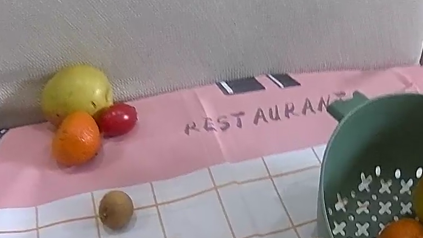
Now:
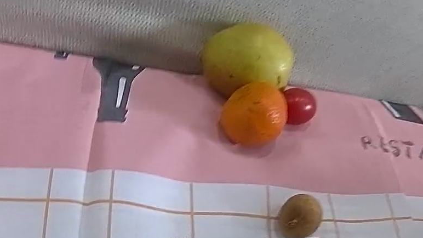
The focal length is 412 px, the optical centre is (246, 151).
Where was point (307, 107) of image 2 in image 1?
[125, 117]
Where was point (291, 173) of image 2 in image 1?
[115, 176]
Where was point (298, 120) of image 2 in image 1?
[121, 131]
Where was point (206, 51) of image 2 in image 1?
[42, 101]
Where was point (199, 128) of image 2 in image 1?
[42, 163]
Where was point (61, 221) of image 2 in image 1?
out of view
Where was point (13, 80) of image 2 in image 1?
out of view
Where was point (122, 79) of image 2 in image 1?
out of view
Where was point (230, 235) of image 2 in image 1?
out of view
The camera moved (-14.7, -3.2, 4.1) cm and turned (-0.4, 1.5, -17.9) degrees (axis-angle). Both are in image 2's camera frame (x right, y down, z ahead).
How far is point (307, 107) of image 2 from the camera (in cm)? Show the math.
In image 1: (125, 117)
Lens distortion: small
Without the rotation = (125, 117) rotated by (0.4, -1.5, 17.9) degrees = (130, 76)
Parallax in x = 130 − 307 = -177 px
Pixels from centre = 130 − 246 = -116 px
Depth = (focal length × move right − pixels from centre × move ahead) / parallax = (412 × (-14.7) − (-116) × 4.1) / (-177) = (-6056.4 − (-475.6)) / (-177) = -5580.8 / (-177) = 31.5 cm
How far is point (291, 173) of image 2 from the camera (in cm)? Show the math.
In image 1: (115, 176)
Lens distortion: too large to triangulate
Depth by eye ≈ 28.2 cm
